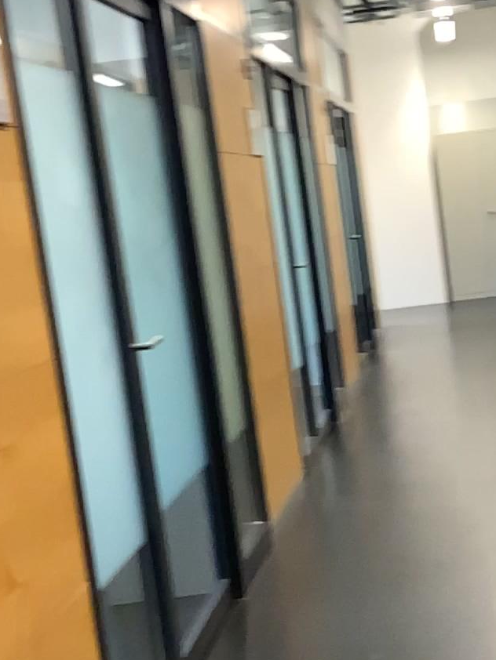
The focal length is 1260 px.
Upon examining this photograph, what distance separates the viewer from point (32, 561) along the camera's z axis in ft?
8.30

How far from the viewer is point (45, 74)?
10.1 feet

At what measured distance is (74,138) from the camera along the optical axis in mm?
3262

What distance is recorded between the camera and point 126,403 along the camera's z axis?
3391mm

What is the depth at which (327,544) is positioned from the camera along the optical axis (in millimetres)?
4870
